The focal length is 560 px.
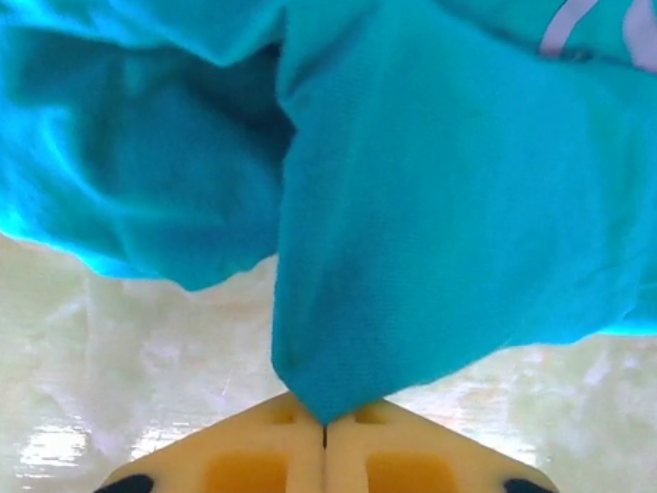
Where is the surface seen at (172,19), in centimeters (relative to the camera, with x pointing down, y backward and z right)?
(-4.4, -10.6, -3.0)

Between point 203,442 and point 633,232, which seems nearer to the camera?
point 203,442

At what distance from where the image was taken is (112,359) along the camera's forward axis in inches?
7.22

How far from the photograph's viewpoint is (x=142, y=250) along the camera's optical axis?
143 millimetres

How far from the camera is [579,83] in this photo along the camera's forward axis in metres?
0.165

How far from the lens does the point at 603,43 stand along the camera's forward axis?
7.67 inches

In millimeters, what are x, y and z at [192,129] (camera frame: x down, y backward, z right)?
(-29, -137, -34)

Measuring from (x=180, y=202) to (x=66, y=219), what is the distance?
0.027 m

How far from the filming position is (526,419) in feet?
0.712

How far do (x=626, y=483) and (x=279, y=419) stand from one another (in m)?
0.205

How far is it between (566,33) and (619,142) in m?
0.043

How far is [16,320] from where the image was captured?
0.176 metres

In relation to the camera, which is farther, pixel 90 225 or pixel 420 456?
pixel 90 225

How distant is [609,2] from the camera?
0.183 meters

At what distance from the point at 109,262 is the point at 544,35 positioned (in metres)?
0.153

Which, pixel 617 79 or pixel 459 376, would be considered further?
pixel 459 376

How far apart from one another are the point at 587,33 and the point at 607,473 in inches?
6.60

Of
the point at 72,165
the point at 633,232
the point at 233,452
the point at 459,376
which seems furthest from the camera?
the point at 459,376

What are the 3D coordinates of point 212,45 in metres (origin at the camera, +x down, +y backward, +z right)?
(-0.038, -0.104, -0.022)

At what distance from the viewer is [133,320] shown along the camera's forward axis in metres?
0.184

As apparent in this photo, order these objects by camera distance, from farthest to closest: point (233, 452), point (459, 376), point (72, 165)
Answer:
1. point (459, 376)
2. point (72, 165)
3. point (233, 452)

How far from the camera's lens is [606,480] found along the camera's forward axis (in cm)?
22.7

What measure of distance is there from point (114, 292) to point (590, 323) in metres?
0.154
